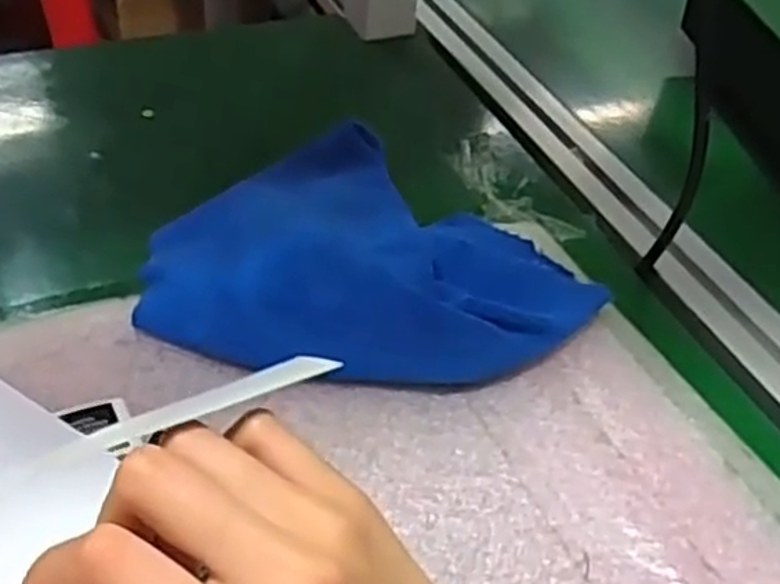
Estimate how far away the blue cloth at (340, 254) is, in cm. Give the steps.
Opposite edges: (149, 239), (609, 296)
Actual size ≈ 22.6 cm
Size in pixels = √((609 - 149)² + (296 - 239)²) = 464 px
Focal length ≈ 920 px
Depth = focal length · actual size / size in pixels = 920 · 22.6 / 464 = 44.8 cm
